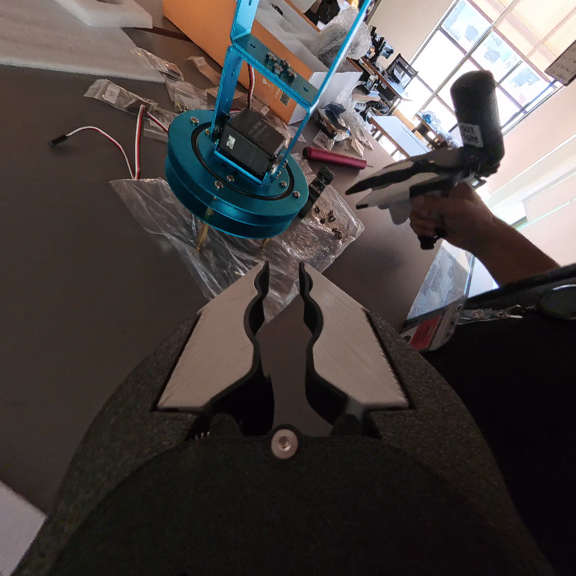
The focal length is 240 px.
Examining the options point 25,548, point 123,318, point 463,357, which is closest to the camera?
point 25,548

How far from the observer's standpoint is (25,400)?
131 millimetres

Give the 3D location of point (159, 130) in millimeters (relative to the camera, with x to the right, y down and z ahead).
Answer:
(-148, -181, 278)

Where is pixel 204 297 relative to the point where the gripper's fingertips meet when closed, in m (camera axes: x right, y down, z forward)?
(-0.072, 0.023, 0.056)

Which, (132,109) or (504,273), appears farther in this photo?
(504,273)

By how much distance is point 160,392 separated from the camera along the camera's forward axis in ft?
0.216

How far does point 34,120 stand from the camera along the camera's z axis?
210mm

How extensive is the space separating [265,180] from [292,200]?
0.027 meters

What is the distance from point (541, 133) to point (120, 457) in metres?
6.700

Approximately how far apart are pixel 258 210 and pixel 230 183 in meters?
0.028

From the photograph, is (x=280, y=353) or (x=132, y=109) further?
(x=132, y=109)

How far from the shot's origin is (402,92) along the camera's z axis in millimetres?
3511

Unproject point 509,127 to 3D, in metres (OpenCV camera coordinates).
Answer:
(4.085, -2.955, 4.462)

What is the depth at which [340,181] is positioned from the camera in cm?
43.8

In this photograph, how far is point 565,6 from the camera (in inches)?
142.11

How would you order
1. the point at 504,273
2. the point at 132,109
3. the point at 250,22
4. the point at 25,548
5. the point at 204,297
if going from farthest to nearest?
the point at 504,273 → the point at 132,109 → the point at 204,297 → the point at 250,22 → the point at 25,548

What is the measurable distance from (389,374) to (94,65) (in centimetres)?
42.1

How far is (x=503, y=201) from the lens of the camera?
186.48 inches

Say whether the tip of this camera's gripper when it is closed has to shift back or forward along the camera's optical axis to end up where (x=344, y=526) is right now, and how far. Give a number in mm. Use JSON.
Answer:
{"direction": "back", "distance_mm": 112}

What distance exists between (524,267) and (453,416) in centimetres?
37.7

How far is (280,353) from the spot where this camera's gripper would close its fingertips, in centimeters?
9.8

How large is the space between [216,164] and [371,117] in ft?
8.184

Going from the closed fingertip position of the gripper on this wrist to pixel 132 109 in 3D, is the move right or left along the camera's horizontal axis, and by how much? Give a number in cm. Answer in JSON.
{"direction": "left", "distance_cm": 17.5}

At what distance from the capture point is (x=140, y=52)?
32.2 cm

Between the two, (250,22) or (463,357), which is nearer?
(250,22)

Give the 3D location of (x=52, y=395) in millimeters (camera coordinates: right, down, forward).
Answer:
(-133, 61, 137)

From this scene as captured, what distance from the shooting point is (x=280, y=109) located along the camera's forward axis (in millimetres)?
428
